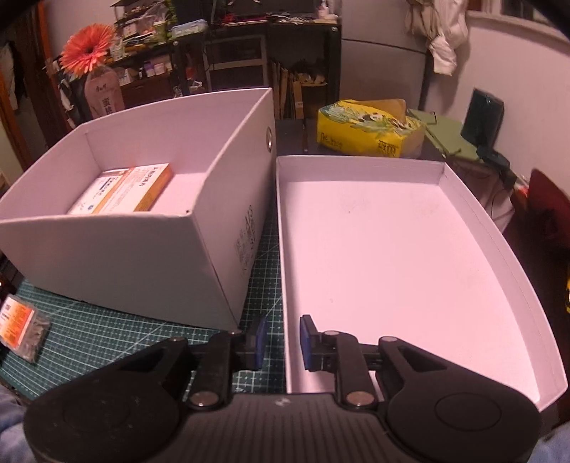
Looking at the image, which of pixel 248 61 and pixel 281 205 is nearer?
pixel 281 205

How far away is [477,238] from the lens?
0.226m

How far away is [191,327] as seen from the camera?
0.188m

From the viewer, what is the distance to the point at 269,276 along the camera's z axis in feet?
0.722

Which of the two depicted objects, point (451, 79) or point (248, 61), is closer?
point (451, 79)

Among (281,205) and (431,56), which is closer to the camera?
(281,205)

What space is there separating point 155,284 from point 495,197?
1143mm

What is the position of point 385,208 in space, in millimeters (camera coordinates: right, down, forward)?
(110, -54, 265)

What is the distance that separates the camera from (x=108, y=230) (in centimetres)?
11.4

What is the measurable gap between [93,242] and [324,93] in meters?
1.796

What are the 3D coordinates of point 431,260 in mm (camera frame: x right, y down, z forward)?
(129, 2, 205)

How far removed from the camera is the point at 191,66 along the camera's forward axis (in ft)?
4.532

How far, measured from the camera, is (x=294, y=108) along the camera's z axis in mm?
1450

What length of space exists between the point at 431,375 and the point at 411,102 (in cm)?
170.0

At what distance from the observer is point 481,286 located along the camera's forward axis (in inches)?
7.67

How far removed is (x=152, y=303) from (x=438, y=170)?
0.342 meters

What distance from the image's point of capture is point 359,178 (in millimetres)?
298
